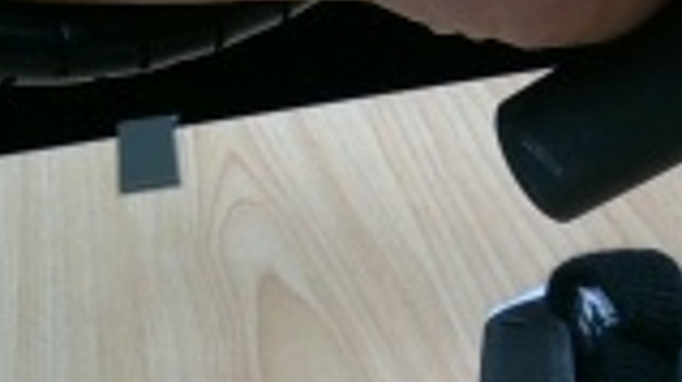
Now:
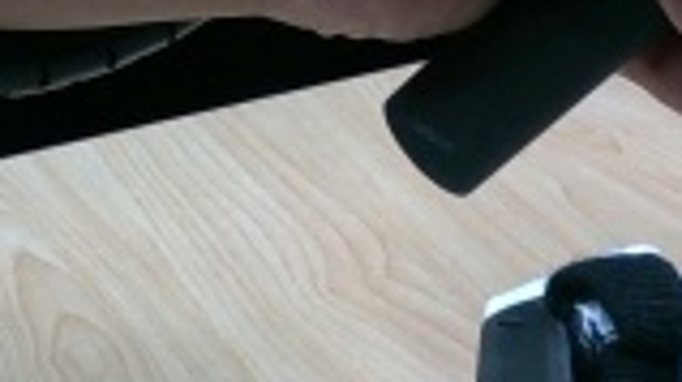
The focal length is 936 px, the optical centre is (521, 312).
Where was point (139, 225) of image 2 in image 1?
[414, 251]
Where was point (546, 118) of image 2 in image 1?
moved
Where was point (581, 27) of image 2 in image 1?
moved
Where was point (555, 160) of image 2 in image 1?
out of view
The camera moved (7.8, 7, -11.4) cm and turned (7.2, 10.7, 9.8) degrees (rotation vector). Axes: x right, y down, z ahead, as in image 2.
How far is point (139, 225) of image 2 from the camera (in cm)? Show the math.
Match in image 1: (414, 251)
Lens distortion: small
Without the rotation = (414, 251) rotated by (-7.2, -10.7, -9.8) degrees = (232, 404)
Shift in y = 404 - 225 = 179 px
Pixels from centre = 404 - 312 = 92 px
Depth = (focal length * move down - pixels from centre * move ahead) / shift = (936 * 7 - 92 * (-11.4)) / 179 = (6552 - (-1048.8)) / 179 = 7600.8 / 179 = 42.5 cm
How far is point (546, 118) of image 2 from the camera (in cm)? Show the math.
Match in image 1: it moved, so can't triangulate
Estimated depth ≈ 17.3 cm
